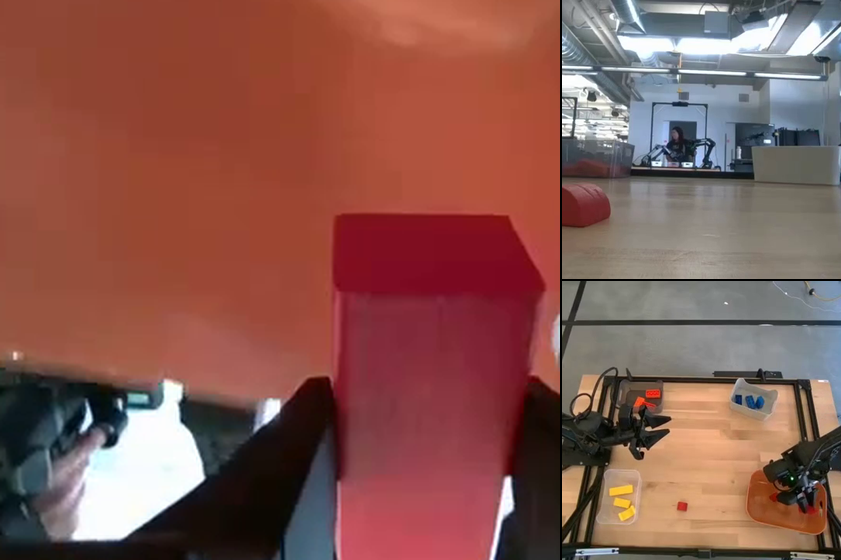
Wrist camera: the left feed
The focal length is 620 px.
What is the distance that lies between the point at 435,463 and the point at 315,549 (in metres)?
0.02

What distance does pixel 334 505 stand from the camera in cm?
8.3

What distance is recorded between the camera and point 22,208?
13.5 cm

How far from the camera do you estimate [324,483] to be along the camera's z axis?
75 mm

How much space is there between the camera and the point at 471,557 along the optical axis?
0.09 m

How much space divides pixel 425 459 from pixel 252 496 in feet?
0.11

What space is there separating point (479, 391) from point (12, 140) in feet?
0.35

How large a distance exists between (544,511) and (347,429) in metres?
0.03

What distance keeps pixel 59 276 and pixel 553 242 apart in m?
0.11

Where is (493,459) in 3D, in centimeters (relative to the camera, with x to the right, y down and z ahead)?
(3.1, 2.6, 8.6)

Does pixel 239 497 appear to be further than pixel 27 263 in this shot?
No

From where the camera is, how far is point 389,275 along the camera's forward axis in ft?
0.26

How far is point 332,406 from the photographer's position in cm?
9.2

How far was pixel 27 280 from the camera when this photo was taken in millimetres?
132

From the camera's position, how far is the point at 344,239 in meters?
0.09

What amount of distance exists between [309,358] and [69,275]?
5.6 centimetres

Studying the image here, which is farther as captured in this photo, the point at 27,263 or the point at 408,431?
the point at 27,263

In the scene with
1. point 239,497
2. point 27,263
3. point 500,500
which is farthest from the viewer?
point 27,263

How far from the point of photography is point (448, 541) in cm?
9.2

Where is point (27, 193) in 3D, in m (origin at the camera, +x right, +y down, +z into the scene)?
(-0.051, -0.018, 0.136)

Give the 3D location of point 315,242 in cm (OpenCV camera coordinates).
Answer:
(1.0, -0.9, 15.7)

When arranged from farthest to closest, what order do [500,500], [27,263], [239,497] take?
[27,263], [500,500], [239,497]
